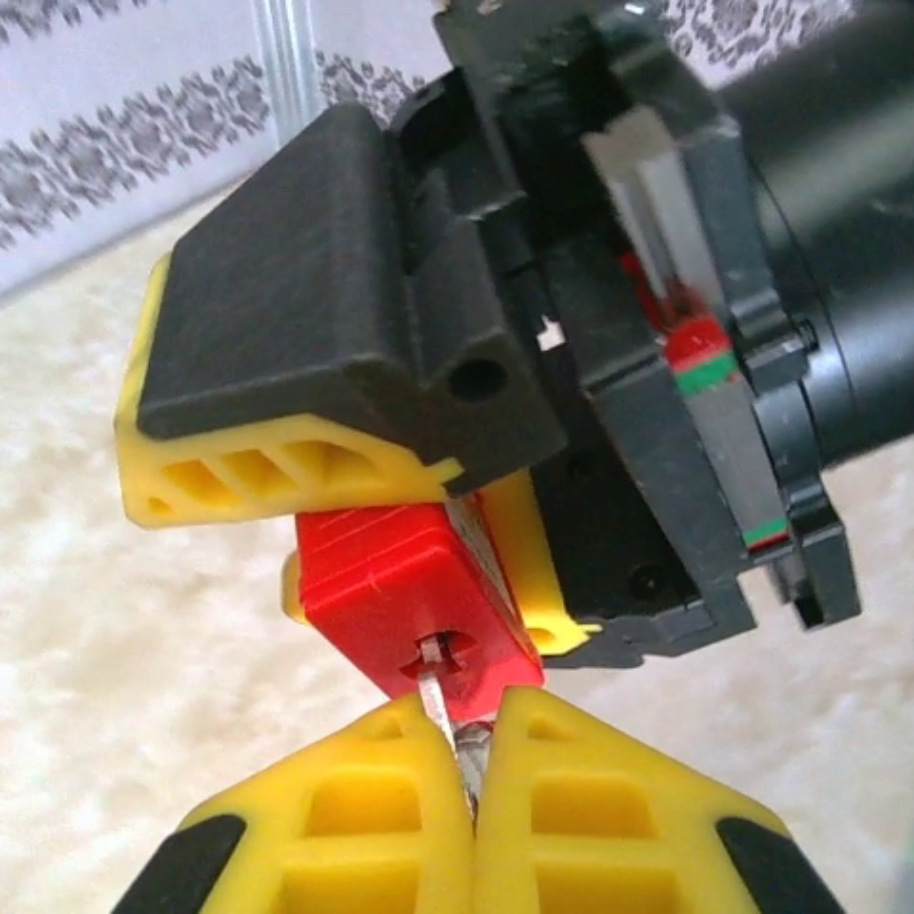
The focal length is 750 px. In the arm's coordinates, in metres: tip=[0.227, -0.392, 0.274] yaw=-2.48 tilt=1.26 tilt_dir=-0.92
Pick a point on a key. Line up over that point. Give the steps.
Key: at (437, 705)
Spot straight below the gripper: below the image
Gap right in the image ≈ -0.005 m
Gap up in the image ≈ 0.000 m
Image right, in the arm's axes = (cos(yaw), sin(yaw)) = (cos(-2.48), sin(-2.48)) = (-0.789, -0.614)
Image up, in the arm's axes = (-sin(yaw), cos(yaw)) = (0.614, -0.789)
Move = gap right × image right + gap up × image up = -0.005 × (-0.789, -0.614) + 0.000 × (0.614, -0.789) = (0.004, 0.003) m
New position = tip + move = (0.227, -0.392) + (0.004, 0.003) = (0.231, -0.389) m
Distance to move = √(0.004² + 0.003²) = 0.005 m
Already lined up (within 0.02 m)? 0.005 < 0.02, so yes
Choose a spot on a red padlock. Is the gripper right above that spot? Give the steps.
Red padlock: at (412, 581)
Spot straight below the gripper: below the image
Gap right in the image ≈ -0.008 m
Gap up in the image ≈ 0.011 m
Image right, in the arm's axes = (cos(yaw), sin(yaw)) = (cos(-2.48), sin(-2.48)) = (-0.789, -0.614)
Image up, in the arm's axes = (-sin(yaw), cos(yaw)) = (0.614, -0.789)
Move = gap right × image right + gap up × image up = -0.008 × (-0.789, -0.614) + 0.011 × (0.614, -0.789) = (0.013, -0.004) m
New position = tip + move = (0.227, -0.392) + (0.013, -0.004) = (0.240, -0.396) m
Distance to move = √(0.013² + (-0.004)²) = 0.014 m
Lined up (within 0.02 m)? 0.014 < 0.02, so yes
